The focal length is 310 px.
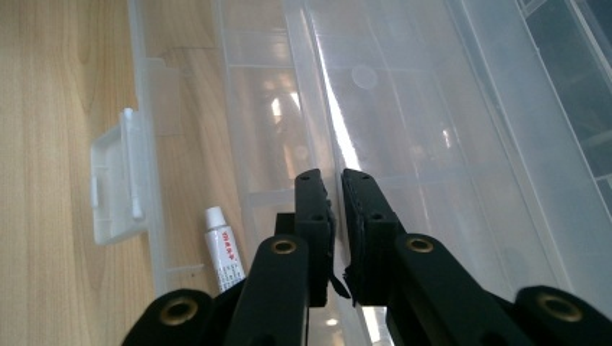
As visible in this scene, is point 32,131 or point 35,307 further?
point 32,131

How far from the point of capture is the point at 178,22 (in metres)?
0.314

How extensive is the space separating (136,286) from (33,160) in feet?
0.403

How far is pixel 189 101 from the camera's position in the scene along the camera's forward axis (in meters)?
0.289

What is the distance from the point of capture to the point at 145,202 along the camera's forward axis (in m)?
0.162

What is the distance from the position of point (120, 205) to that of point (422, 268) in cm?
17.7

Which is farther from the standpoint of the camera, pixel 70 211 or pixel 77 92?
pixel 77 92

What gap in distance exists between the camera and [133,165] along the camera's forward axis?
164 mm

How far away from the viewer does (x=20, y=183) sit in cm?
22.8

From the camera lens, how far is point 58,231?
22.5 centimetres

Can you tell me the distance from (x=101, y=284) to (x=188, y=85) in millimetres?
181

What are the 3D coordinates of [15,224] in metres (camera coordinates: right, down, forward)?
(-0.203, 0.036, 0.219)

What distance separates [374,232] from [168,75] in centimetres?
27.9

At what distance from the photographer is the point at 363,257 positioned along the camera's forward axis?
0.080 meters

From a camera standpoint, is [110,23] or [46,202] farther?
[110,23]

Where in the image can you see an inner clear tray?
(433, 144)

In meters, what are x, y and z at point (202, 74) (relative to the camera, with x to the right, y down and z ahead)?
(-0.099, -0.096, 0.303)

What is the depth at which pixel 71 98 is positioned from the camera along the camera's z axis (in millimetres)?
259
